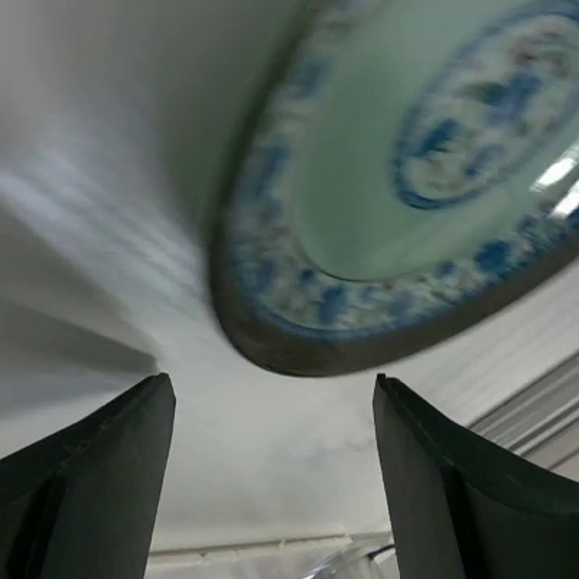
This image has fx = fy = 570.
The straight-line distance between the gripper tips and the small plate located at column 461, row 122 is seventy-nine millimetres.
